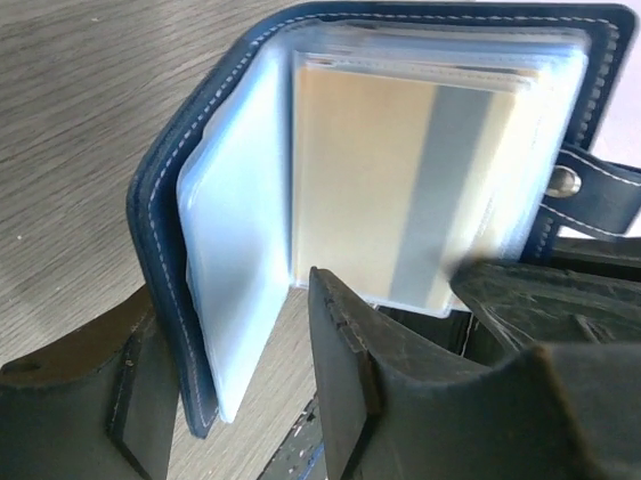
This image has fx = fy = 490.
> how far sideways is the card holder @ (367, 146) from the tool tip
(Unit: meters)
Right: 0.033 m.
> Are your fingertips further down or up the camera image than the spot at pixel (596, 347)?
Up.
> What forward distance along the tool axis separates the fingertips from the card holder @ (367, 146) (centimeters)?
Around 1.4 cm.
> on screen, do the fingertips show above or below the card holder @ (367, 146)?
Below.
